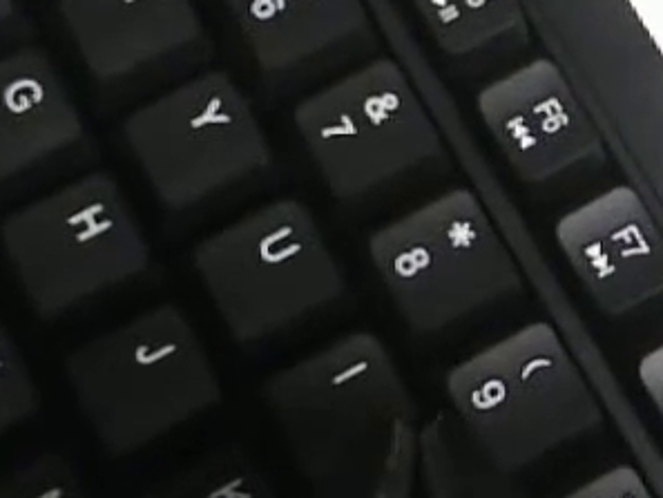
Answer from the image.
From this vantage point, how far off is pixel (x=476, y=396)?
129mm.
In this picture, how far from the camera is pixel (x=353, y=472)?
101mm.
What's the z-distance of pixel (x=476, y=403) from the camera?
129mm.
Camera distance of pixel (x=621, y=409)?
129mm.
What depth would a depth sensor at the camera report for pixel (x=445, y=43)?
139mm.
Say whether pixel (x=505, y=152) is located less than 300mm from the camera that shot this. Answer yes or no.
Yes.
Now find how far pixel (x=588, y=447) is from pixel (x=353, y=472).
39mm.
